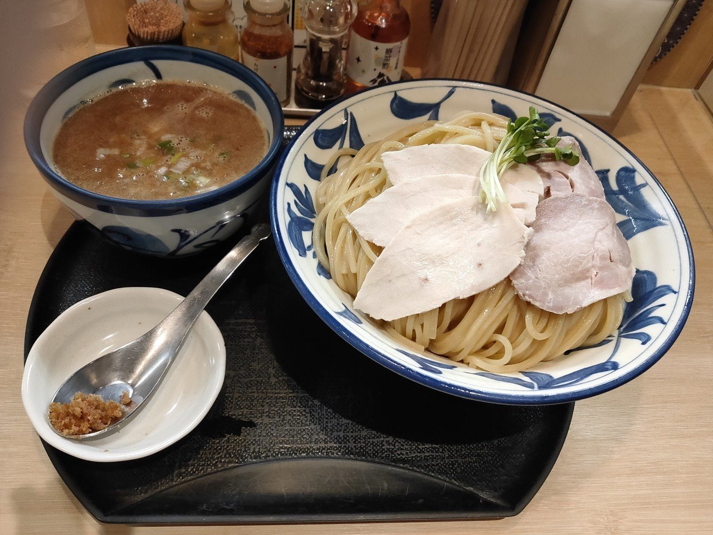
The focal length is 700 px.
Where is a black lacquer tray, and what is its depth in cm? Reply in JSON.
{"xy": [298, 415], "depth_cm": 36.3}
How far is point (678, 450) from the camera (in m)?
0.389
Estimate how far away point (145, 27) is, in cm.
48.8
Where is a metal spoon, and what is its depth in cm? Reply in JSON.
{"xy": [152, 345], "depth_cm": 36.3}
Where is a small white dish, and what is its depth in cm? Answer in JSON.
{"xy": [106, 336], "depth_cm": 37.7}
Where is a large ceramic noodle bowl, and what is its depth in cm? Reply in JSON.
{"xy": [473, 259], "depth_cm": 35.9}
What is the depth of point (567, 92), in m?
0.511
